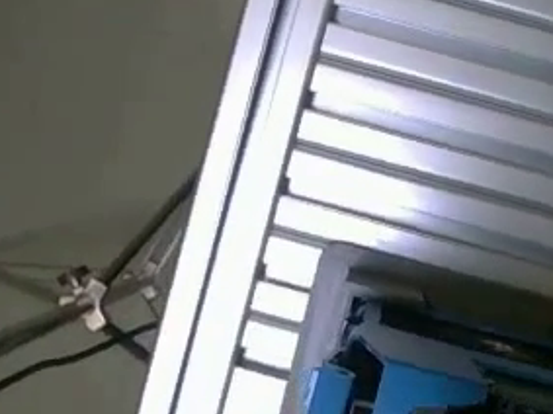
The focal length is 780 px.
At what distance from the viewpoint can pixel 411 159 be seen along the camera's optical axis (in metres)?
0.353

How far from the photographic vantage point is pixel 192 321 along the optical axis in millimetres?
366

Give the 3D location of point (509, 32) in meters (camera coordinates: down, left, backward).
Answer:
(-0.081, -0.107, -0.345)

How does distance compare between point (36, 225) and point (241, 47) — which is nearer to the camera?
point (241, 47)

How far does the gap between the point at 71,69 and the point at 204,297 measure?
1005mm

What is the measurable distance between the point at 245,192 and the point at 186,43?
93.3cm

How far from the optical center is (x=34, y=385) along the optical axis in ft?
4.215

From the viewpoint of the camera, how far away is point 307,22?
361mm

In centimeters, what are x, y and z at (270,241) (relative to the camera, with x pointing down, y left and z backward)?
(1.6, 0.2, -36.2)

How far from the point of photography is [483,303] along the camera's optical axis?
0.345 meters

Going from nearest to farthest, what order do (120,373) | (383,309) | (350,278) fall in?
(383,309) → (350,278) → (120,373)

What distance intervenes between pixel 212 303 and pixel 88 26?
101.6cm

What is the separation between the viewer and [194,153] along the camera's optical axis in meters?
1.247

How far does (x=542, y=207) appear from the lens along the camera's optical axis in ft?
1.124

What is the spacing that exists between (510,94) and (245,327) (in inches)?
6.42

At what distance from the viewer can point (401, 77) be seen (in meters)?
0.354

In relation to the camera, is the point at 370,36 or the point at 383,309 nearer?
the point at 383,309

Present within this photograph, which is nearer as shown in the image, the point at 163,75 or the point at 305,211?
the point at 305,211

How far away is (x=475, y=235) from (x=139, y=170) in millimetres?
971

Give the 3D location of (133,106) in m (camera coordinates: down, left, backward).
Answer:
(-0.160, 0.222, -1.269)

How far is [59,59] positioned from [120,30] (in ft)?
0.361

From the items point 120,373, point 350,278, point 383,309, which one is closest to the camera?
point 383,309

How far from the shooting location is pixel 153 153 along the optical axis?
1.262 metres
